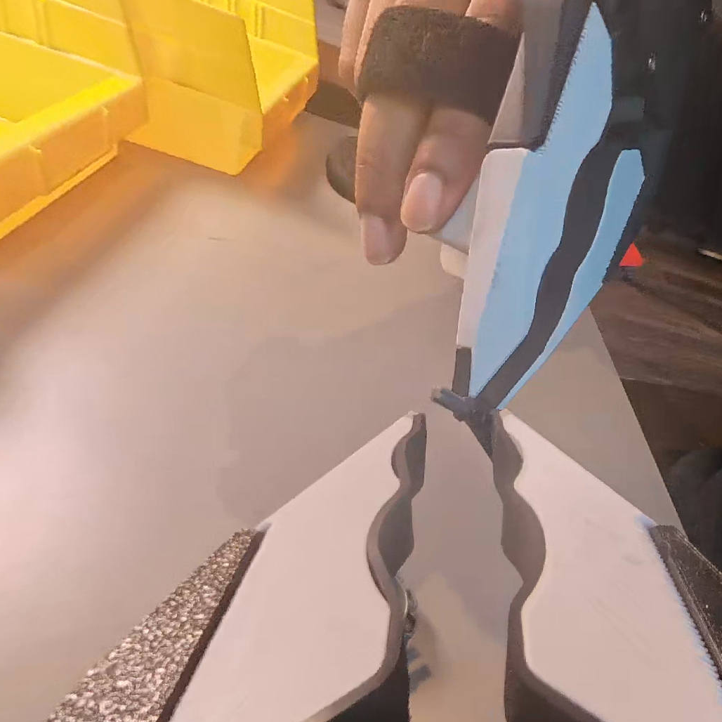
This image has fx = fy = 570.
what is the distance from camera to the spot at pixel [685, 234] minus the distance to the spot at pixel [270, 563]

295mm.

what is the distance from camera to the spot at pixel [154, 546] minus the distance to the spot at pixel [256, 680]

144mm.

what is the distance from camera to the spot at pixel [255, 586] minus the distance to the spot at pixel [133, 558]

-123mm.

